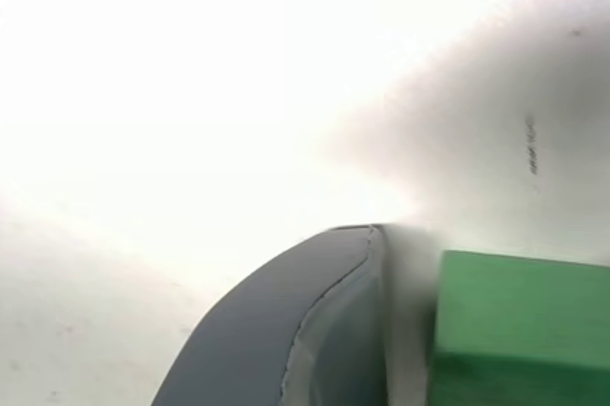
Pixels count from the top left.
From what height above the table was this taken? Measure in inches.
4.9 inches

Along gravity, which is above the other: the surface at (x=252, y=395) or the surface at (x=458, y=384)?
the surface at (x=252, y=395)

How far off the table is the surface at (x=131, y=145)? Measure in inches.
0.0 inches

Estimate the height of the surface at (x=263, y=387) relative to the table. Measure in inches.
2.5 inches

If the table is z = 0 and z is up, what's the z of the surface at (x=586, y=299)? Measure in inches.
0.6 inches

